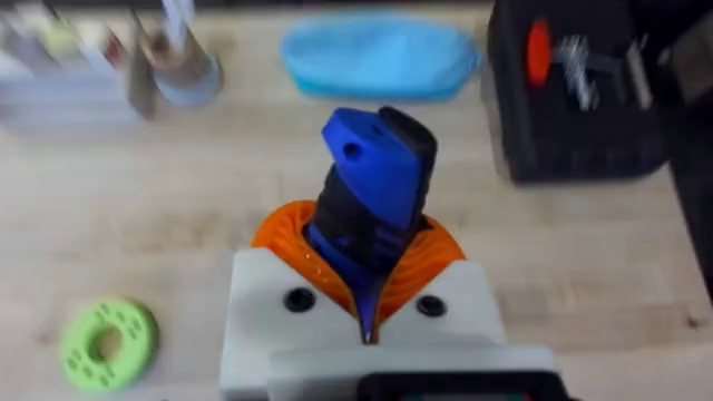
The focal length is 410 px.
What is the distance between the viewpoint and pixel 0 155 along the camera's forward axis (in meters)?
0.51

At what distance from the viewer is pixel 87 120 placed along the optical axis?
0.51m

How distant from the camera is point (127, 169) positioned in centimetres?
50.6

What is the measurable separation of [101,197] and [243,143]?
180 mm

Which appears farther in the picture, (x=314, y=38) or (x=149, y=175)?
(x=149, y=175)

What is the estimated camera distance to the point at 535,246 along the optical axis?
493 millimetres

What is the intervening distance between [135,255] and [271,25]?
354mm

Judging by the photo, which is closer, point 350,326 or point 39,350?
point 350,326

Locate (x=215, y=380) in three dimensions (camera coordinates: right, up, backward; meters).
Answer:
(-0.156, -0.199, -0.435)

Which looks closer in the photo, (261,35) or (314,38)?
(314,38)

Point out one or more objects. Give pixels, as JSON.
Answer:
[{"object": "screwdriver", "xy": [373, 195]}]

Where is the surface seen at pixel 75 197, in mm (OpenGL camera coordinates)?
(-347, -4, -493)

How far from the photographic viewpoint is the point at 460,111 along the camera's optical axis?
54.6 cm

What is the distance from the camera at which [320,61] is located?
1.603 ft

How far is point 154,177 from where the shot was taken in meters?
0.50

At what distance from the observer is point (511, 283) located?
0.48 metres

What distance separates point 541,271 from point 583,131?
0.559ft

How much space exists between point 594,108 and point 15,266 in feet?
2.29
